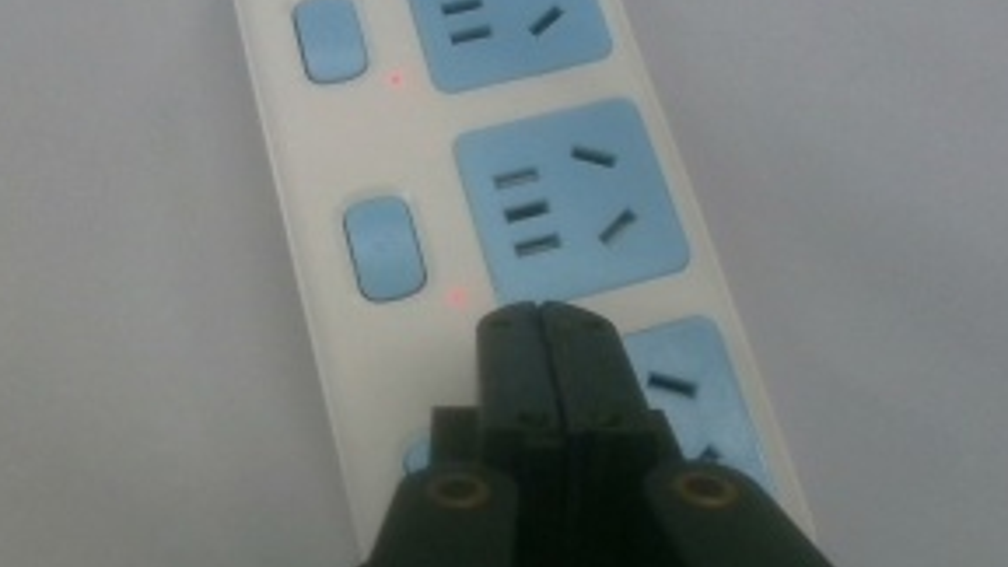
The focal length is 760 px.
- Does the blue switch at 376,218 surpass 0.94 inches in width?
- No
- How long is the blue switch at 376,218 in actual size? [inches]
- Probably 0.7 inches.
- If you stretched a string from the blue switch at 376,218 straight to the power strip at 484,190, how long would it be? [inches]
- approx 0.8 inches
